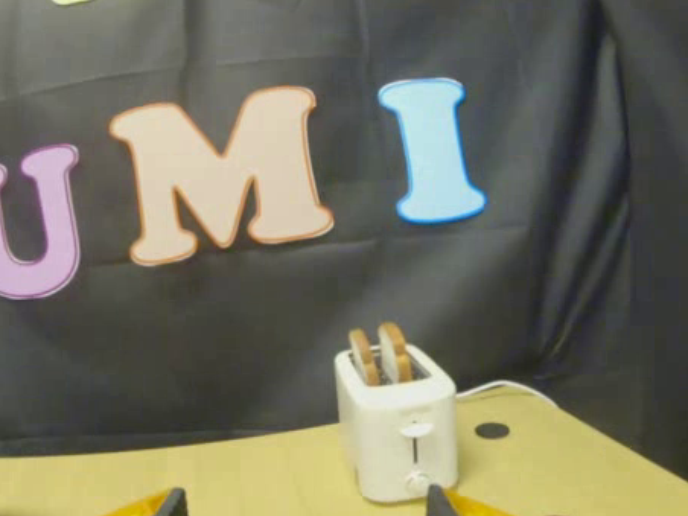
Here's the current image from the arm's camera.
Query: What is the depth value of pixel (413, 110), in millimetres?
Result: It's roughly 890 millimetres from the lens.
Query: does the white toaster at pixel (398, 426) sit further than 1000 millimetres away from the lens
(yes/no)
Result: No
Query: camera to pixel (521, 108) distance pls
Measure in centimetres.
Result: 93 centimetres, roughly.
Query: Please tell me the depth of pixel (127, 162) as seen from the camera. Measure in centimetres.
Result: 78 centimetres, roughly.
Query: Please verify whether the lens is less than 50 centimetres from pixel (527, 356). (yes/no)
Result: No
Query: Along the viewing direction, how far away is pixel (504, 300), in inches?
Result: 35 inches or so.
